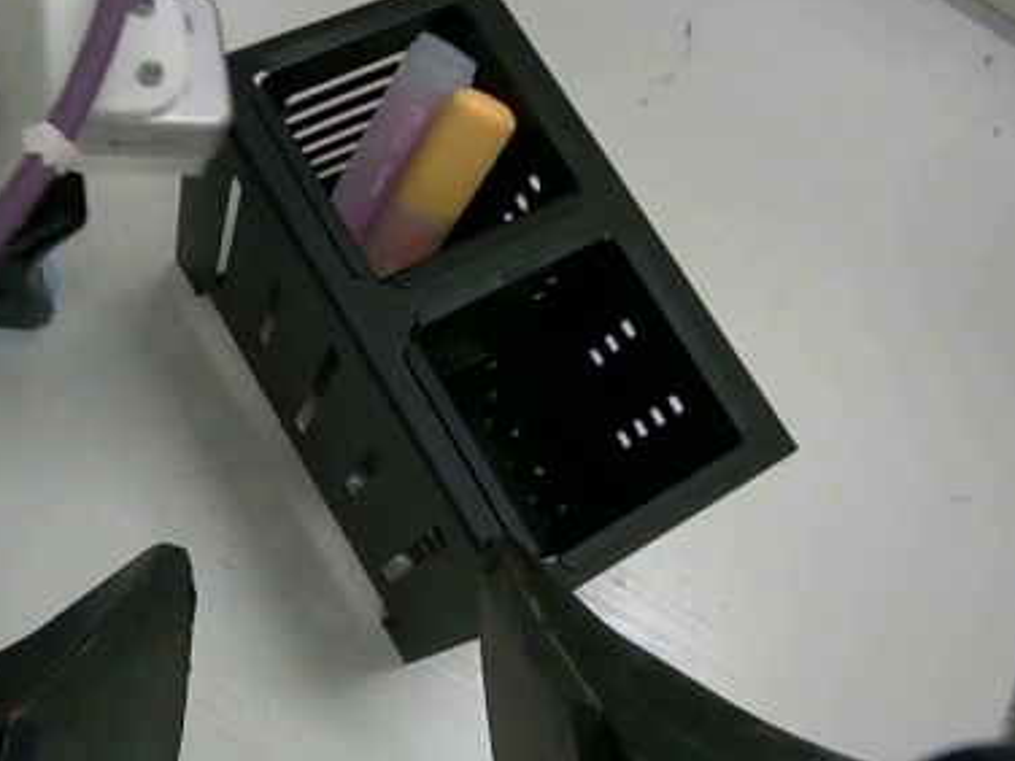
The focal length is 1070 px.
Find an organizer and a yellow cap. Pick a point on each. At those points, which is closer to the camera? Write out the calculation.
Organizer: at (538, 389), depth ~ 41.1 cm
Yellow cap: at (465, 141), depth ~ 34.2 cm
Compare the depths: 34.2 < 41.1
Answer: yellow cap
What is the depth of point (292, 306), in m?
0.34
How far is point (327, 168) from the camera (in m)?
0.40
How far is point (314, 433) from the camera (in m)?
0.38
